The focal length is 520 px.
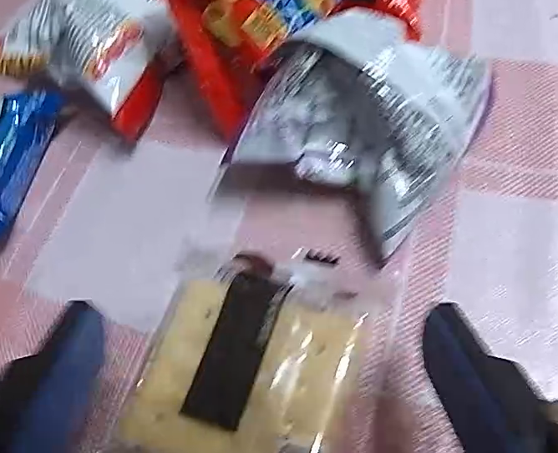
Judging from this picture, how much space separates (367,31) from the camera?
15.4 centimetres

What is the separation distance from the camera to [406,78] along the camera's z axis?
5.86 inches

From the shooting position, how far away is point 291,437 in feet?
0.392

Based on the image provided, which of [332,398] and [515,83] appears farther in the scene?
[515,83]

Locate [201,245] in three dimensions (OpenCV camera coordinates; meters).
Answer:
(-0.028, 0.007, 0.185)

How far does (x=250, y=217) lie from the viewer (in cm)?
18.7

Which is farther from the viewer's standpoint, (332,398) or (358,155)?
(358,155)

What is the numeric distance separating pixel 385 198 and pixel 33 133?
0.158 m

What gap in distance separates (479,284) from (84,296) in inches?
5.48

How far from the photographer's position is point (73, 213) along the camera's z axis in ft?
0.665

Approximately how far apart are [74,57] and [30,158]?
50 mm

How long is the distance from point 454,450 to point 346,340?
49 millimetres

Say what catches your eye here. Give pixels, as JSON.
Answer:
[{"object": "clear-wrapped cracker pack", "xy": [247, 396]}]

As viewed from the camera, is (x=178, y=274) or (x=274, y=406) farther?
(x=178, y=274)

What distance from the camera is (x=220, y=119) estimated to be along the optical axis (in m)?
0.198

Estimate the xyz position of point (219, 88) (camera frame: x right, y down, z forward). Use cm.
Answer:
(-2.3, -5.3, 19.2)

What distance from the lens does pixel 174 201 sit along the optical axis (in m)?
0.197

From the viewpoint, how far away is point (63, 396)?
0.303ft
